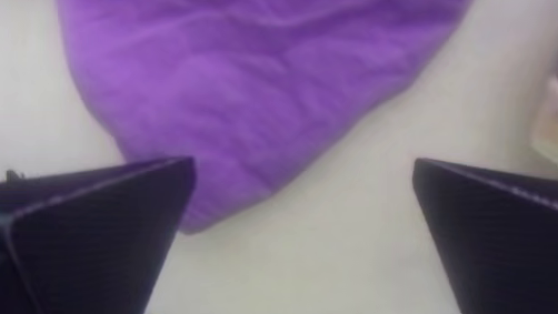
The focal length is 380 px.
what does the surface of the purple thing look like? wrinkled and creased
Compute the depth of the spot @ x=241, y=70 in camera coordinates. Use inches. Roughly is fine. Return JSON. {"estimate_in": 5}
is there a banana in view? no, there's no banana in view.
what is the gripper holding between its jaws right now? it isn't holding anything between its jaws.
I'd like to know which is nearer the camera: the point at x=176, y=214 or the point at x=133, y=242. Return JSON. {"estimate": "point at x=133, y=242"}
